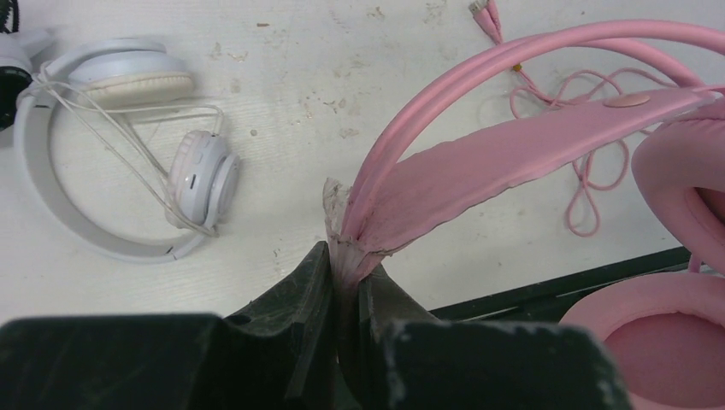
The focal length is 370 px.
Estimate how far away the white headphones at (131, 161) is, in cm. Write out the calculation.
Real size ≈ 19.3 cm
Edges: (70, 51), (184, 255)
Apparent size = √((184 − 70)² + (255 − 51)²) = 234 px
Distance = focal length × real size ÷ apparent size = 370 × 19.3 ÷ 234 = 30.5 cm
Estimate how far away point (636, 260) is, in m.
0.526
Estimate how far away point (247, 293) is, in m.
0.402
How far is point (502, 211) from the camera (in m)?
0.466
